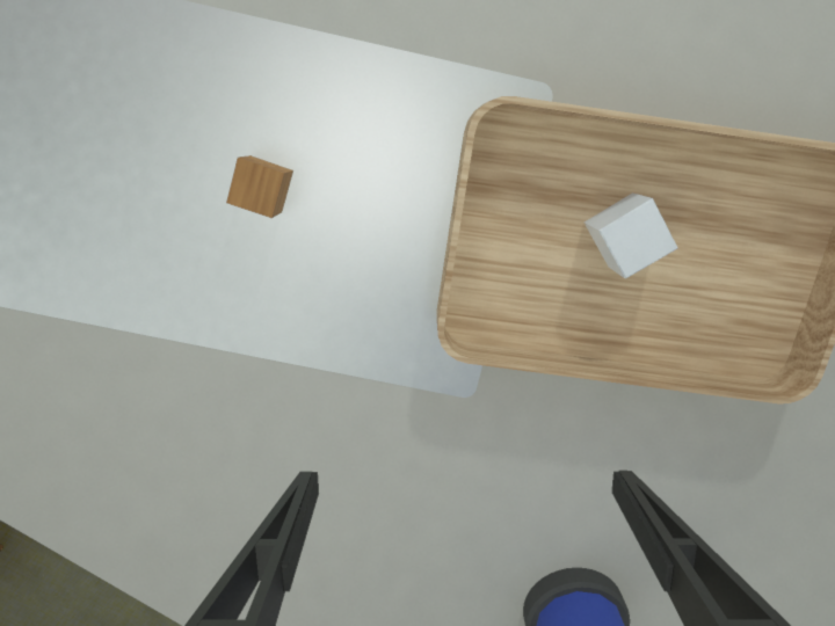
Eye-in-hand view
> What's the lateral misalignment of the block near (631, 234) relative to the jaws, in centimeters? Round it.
13 centimeters to the right.
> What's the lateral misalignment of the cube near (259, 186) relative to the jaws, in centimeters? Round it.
12 centimeters to the left.
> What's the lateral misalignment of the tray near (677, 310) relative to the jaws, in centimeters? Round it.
18 centimeters to the right.
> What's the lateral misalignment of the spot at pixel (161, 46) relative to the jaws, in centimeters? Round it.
19 centimeters to the left.
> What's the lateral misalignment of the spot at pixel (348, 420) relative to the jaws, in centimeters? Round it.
7 centimeters to the left.
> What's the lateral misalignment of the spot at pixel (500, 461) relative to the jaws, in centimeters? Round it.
5 centimeters to the right.
